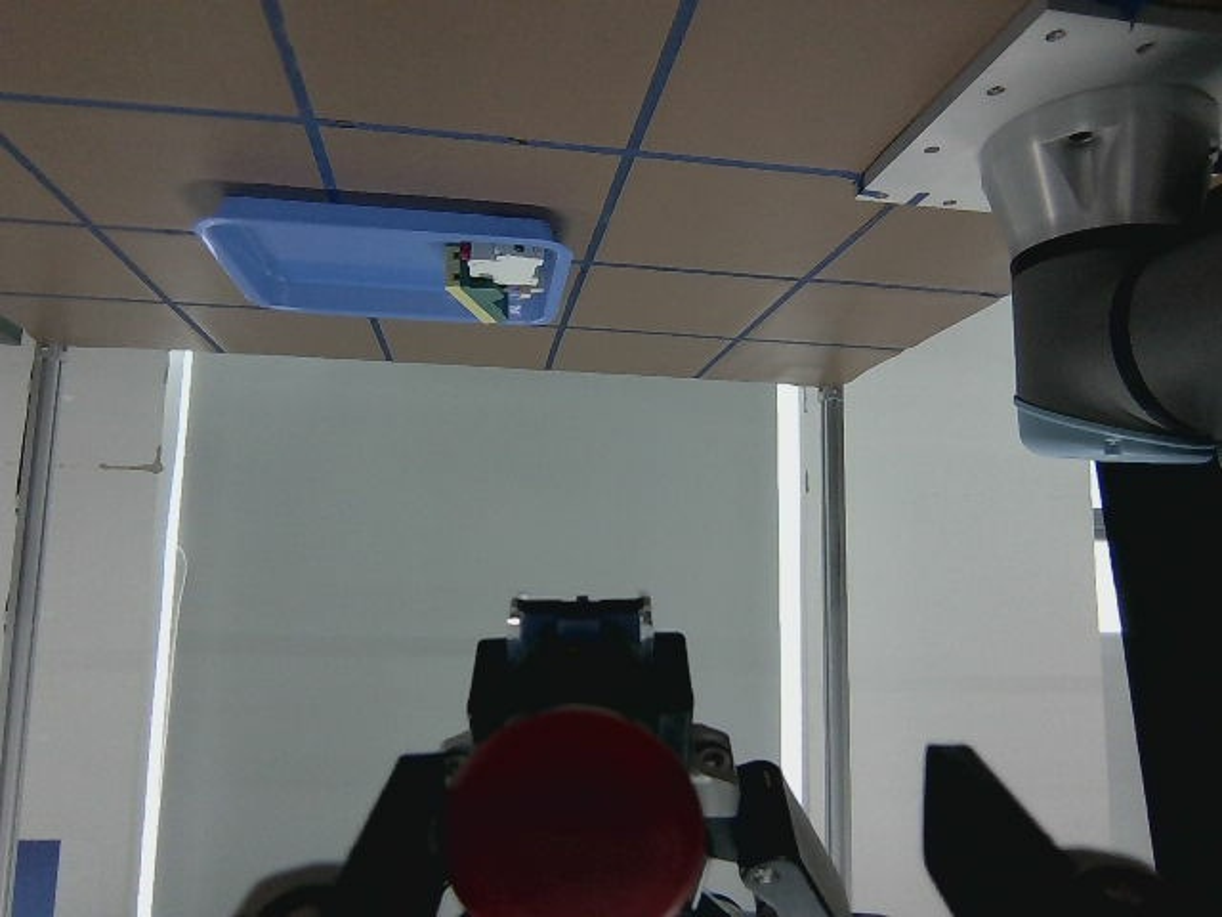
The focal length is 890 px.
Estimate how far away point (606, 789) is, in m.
0.139
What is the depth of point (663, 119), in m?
0.639
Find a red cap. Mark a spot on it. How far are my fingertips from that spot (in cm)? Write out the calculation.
Where the fingertips would meet: at (680, 778), depth: about 16.0 cm
Red cap: at (575, 816), depth: about 13.8 cm
Ahead = object depth - fingertip depth = 13.8 - 16.0 = -2.2 cm
Right of the fingertips: about -1.8 cm
Down from the fingertips: about -0.2 cm
Straight-line distance = sqrt(ahead^2 + right^2 + down^2) = sqrt((-2.2)^2 + (-1.8)^2 + (-0.2)^2) = 2.8 cm
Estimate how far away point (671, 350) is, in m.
1.254
